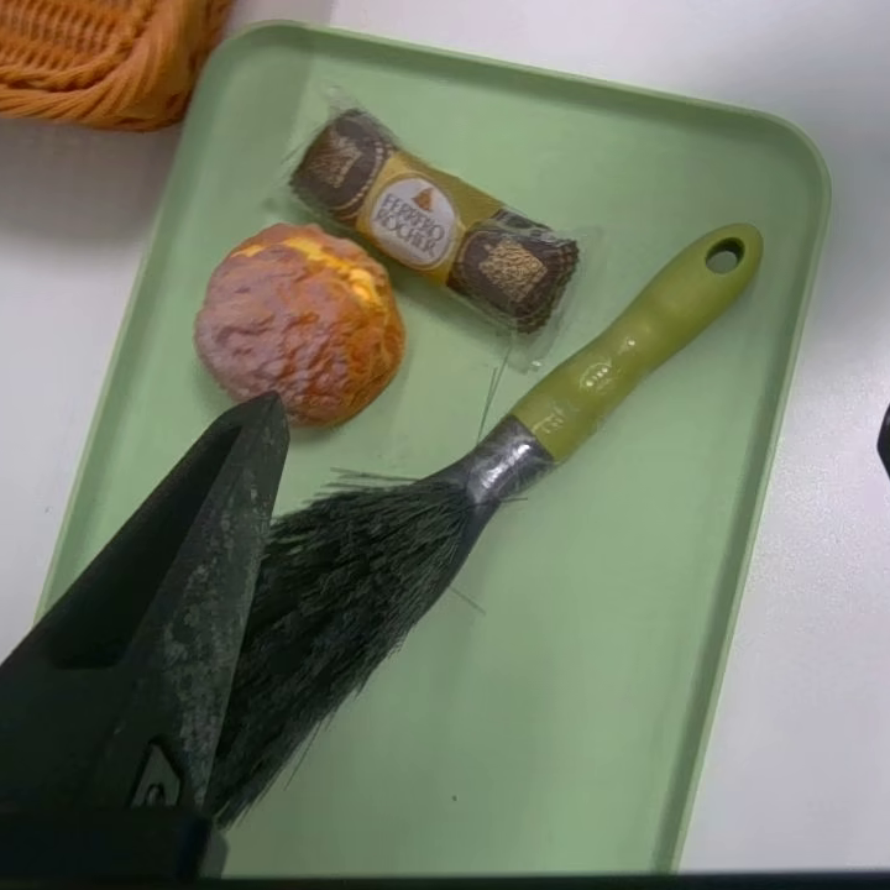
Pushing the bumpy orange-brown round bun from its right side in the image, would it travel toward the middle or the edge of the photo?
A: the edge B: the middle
A: the edge
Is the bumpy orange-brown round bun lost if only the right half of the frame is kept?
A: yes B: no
A: yes
